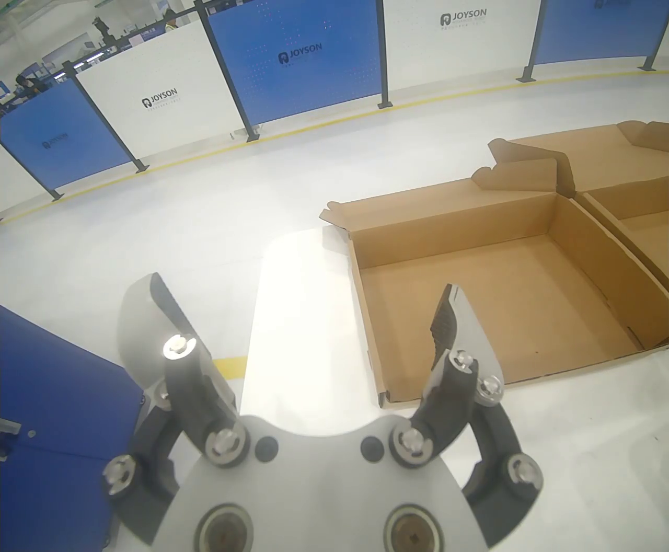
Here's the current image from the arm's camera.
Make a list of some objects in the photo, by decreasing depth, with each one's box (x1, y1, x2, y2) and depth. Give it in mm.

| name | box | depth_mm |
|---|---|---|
| black barrier post | [376, 0, 393, 109] | 2563 |
| black barrier post | [516, 0, 548, 83] | 2411 |
| white barrier panel | [78, 21, 243, 158] | 2366 |
| blue barrier panel | [210, 0, 381, 124] | 2206 |
| white barrier panel | [384, 0, 540, 90] | 2136 |
| black barrier post | [194, 0, 259, 142] | 1890 |
| open brown cardboard box | [321, 158, 669, 402] | 319 |

